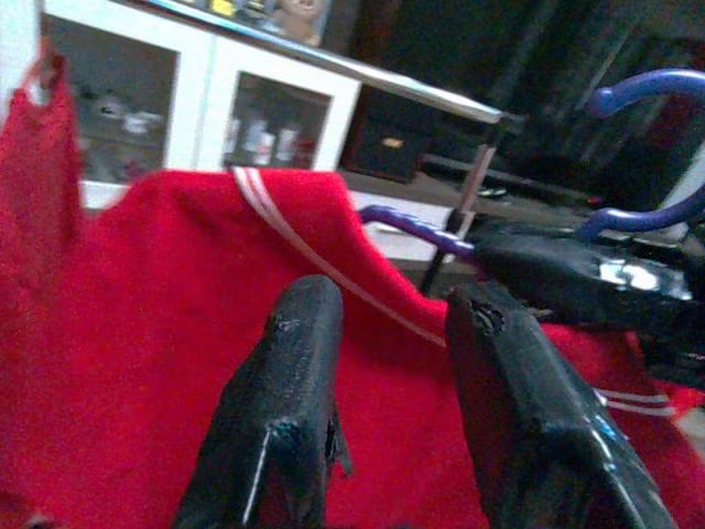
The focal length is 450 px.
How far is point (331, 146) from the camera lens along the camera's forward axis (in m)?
1.08

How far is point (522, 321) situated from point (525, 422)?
0.74 inches

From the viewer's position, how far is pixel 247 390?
0.06 metres

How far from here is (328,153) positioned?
1086 mm

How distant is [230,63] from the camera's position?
35.21 inches

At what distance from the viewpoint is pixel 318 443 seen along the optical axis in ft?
0.20

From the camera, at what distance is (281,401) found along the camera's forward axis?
0.200 ft

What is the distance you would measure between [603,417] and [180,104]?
98.0 cm

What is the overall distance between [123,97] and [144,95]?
0.04 metres

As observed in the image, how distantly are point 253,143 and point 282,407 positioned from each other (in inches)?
40.33

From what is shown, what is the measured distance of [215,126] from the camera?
3.084ft

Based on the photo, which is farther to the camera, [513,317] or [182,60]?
[182,60]

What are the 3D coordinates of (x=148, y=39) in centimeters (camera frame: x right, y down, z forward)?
(-39.0, -41.5, 82.5)

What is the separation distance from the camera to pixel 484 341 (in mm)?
72

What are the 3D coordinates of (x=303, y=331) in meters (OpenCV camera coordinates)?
(-0.009, 0.011, 0.073)

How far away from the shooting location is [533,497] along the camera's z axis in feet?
0.20

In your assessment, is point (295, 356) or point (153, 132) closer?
point (295, 356)

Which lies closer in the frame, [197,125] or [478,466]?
[478,466]

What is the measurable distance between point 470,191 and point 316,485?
68.0 centimetres

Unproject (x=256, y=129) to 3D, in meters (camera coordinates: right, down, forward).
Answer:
(-0.230, -0.299, 1.002)
